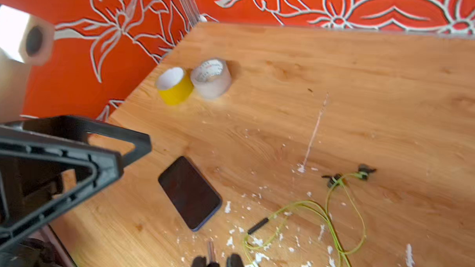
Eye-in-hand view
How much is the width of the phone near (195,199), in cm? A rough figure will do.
About 7 centimeters, judging by the image.
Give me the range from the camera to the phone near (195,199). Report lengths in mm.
Depth: 480 millimeters.
